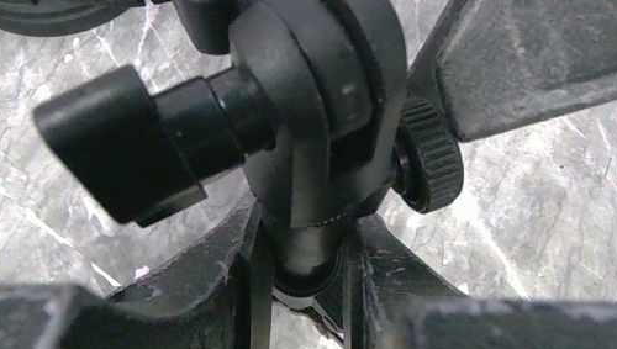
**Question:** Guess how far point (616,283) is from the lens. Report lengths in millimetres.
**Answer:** 243 millimetres

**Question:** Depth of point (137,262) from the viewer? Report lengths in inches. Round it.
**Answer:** 10 inches

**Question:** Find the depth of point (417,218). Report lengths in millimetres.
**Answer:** 251 millimetres

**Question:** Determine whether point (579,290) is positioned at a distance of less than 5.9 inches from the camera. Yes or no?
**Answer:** no

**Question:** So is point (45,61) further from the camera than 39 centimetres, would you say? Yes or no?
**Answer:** no

